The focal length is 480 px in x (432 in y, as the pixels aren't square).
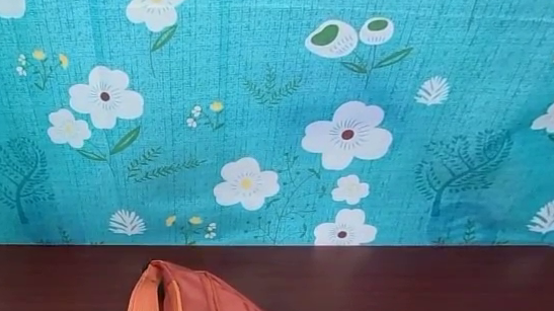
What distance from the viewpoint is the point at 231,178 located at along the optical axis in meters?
0.695

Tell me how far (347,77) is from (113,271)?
19.26 inches

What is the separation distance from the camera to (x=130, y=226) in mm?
710

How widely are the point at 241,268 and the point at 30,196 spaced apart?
1.128 ft

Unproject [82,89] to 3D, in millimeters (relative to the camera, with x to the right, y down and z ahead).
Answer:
(-239, -92, 572)

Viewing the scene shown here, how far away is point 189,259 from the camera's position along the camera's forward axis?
0.757m

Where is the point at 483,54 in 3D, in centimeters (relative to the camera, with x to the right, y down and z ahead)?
(23.3, -12.8, 63.6)

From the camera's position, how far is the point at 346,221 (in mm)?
763

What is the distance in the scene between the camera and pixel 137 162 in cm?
64.1

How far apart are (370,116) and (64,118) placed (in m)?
0.402

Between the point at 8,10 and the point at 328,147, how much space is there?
1.468 feet

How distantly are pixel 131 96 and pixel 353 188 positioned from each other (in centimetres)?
35.9

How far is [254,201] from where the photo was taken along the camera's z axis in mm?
728

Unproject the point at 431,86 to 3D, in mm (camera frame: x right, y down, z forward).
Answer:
(185, -92, 660)

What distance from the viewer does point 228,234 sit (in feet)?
2.475

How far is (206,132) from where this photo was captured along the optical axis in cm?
63.6

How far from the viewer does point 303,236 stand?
767mm
